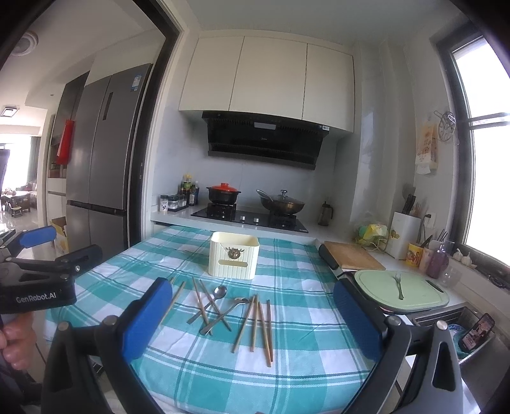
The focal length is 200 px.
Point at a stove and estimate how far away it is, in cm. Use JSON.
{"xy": [216, 211], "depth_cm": 133.4}
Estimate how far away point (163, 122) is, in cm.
103.4
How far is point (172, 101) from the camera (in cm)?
105.4
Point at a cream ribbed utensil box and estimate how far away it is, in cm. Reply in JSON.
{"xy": [232, 253], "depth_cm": 61.8}
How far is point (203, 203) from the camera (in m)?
1.666
